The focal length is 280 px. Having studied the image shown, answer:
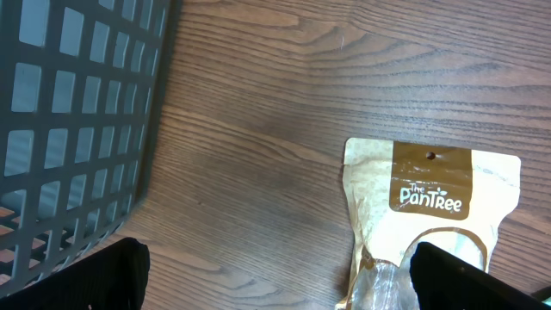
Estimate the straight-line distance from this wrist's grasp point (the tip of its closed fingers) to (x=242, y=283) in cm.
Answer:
25.6

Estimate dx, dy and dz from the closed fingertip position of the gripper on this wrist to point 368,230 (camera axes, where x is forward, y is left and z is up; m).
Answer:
(0.157, -0.083, -0.034)

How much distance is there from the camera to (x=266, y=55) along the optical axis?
0.943 feet

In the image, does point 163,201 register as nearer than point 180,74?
No

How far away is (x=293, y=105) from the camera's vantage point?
11.31 inches

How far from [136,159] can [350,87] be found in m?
0.22

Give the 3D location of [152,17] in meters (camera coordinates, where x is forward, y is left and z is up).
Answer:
(0.237, 0.106, 0.118)

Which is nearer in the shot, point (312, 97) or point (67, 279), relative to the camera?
point (67, 279)

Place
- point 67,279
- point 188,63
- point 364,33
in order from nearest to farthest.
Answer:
point 67,279 < point 364,33 < point 188,63

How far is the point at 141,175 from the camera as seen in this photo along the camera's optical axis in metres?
0.30

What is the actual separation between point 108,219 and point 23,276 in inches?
3.06

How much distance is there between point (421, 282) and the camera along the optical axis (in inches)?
3.52

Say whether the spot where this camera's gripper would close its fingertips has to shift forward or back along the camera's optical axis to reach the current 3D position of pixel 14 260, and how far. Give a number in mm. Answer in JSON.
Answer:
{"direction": "forward", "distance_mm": 74}

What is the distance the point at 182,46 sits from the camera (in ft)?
1.00

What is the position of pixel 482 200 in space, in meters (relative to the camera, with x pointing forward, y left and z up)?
(0.245, -0.182, -0.039)

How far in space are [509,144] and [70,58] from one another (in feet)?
1.16

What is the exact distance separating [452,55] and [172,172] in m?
0.31

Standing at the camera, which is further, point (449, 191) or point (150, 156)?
point (150, 156)

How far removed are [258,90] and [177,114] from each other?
97 millimetres

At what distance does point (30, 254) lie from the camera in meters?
0.18

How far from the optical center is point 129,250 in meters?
0.09

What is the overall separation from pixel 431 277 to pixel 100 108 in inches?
8.94

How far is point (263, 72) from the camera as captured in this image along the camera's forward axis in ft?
0.95

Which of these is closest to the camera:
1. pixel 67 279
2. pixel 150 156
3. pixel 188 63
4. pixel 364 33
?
pixel 67 279

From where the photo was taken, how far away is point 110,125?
0.22m

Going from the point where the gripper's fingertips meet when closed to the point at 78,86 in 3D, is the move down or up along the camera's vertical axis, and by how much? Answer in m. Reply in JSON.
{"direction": "up", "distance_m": 0.079}

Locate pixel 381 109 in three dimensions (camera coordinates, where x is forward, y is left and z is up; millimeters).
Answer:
(271, -102, 45)
